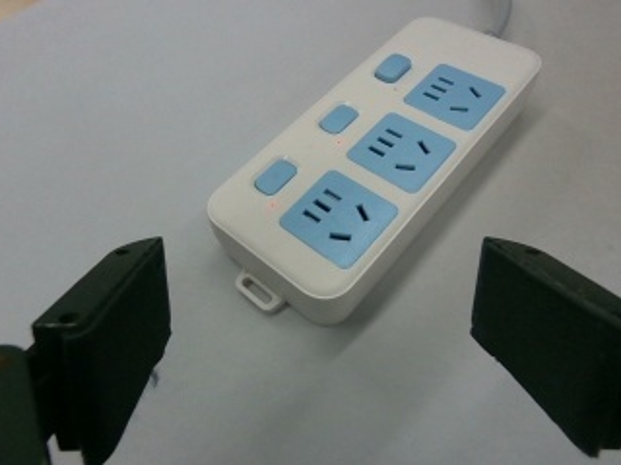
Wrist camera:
### Camera distance of the strip at pixel (377,163)? Tell me briefly.
It's roughly 17.7 centimetres from the lens.

### Pixel (482,216) is how far from the camera? Tell me briefly.
Roughly 19.2 centimetres.

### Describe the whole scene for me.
A white power strip with light blue sockets and switches lies on a plain pale grey surface. Its grey cord leads away at the top of the picture. Two dark gripper fingers reach in from the left and right edges.

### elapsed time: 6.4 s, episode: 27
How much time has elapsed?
6.4 s

### What distance is pixel (507,278) from the camera at? Tell me briefly.
Its depth is about 8.8 centimetres.

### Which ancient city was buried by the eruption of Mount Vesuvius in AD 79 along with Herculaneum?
Pompeii was buried along with Herculaneum.

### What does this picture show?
It shows a white and blue power strip on a pale surface, with dark gripper fingers on either side.

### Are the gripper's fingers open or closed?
The gripper's fingers are open.

### Please report the distance between the lens and pixel (171,438). Tell me briefly.
I'd estimate 14.8 centimetres.

